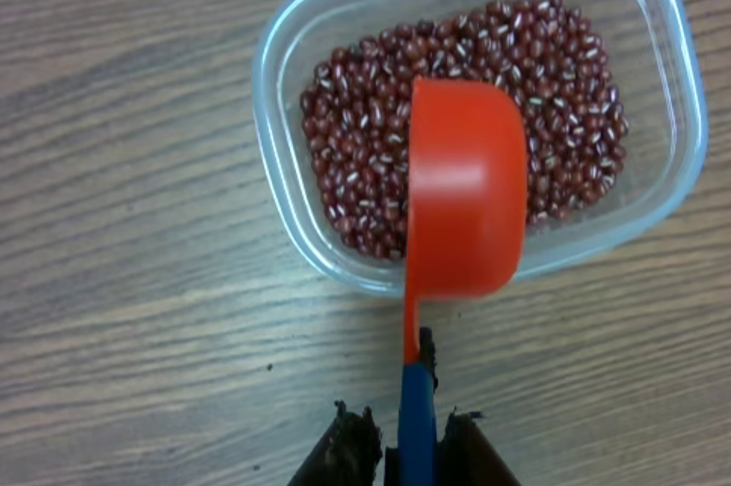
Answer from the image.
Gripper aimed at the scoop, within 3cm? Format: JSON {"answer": false}
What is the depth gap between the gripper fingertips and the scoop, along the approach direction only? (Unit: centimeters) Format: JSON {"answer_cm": 5.7}
